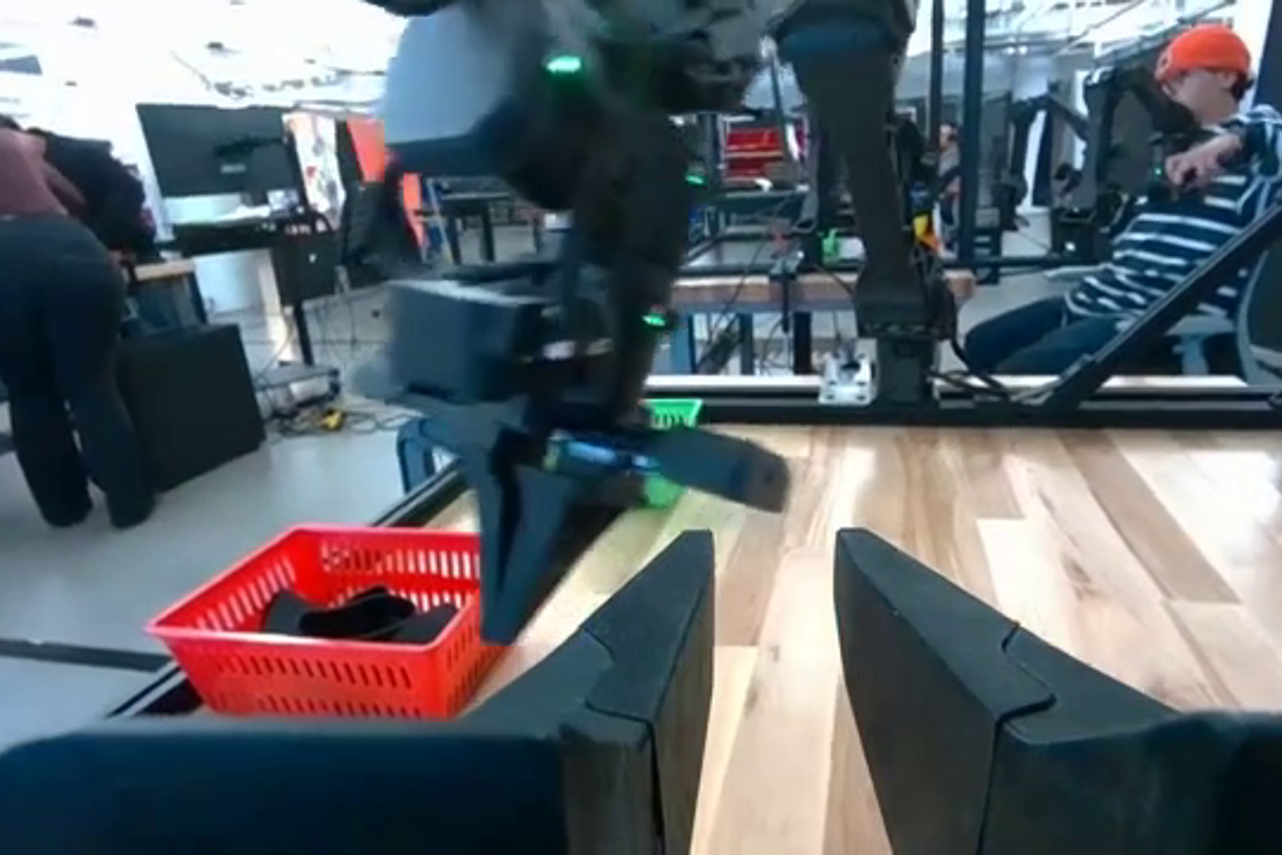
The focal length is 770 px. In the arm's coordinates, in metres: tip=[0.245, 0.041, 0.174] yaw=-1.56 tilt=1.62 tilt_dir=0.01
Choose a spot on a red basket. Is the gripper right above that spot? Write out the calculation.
Red basket: at (262, 675)
Where the gripper would land: below the picture
Error right in the picture ≈ -0.232 m
Error up in the picture ≈ 0.206 m
Picture right, in the arm's axes = (cos(yaw), sin(yaw)) = (cos(-1.56), sin(-1.56)) = (0.011, -1.000)
Picture up, in the arm's axes = (-sin(yaw), cos(yaw)) = (1.000, 0.011)
Move = error right × picture right + error up × picture up = -0.232 × (0.011, -1.000) + 0.206 × (1.000, 0.011) = (0.203, 0.234) m
Target = tip + move = (0.245, 0.041) + (0.203, 0.234) = (0.448, 0.275) m
Distance to move = √(0.203² + 0.234²) = 0.310 m
Lined up (within 0.02 m)? 0.310 ≥ 0.02, so no
